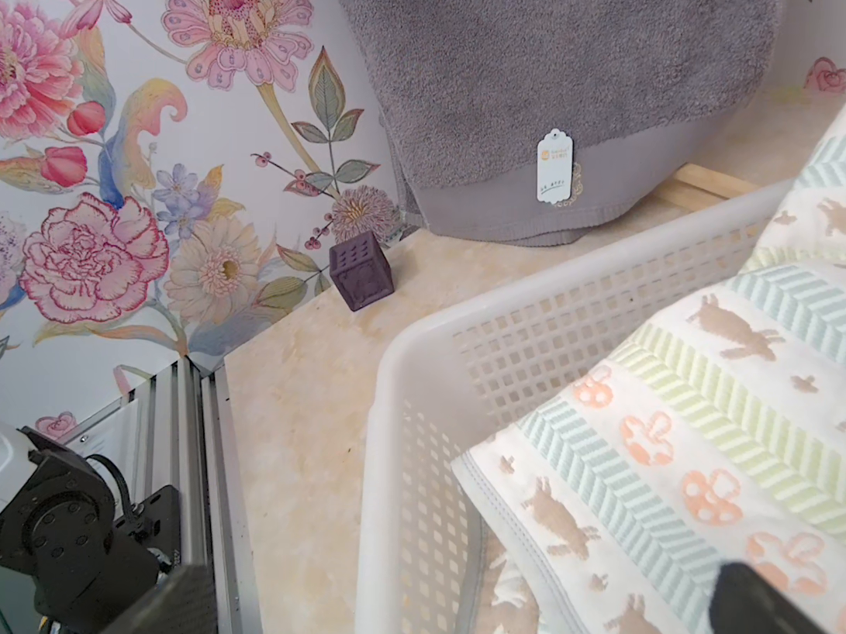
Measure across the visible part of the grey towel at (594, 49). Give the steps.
Actual span ≈ 36.9 cm
Edges: (363, 49), (770, 49)
Span in pixels = 770 − 363 = 407 px
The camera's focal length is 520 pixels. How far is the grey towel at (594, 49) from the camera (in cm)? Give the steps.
Depth = focal length × actual span / span in pixels = 520 × 36.9 / 407 = 47.1 cm
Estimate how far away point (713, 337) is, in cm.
26.5
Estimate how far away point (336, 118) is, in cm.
64.9
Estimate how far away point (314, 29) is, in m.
0.60
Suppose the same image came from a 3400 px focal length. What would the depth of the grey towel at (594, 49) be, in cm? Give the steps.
Depth = focal length × actual span / span in pixels = 3400 × 36.9 / 407 = 308.3 cm
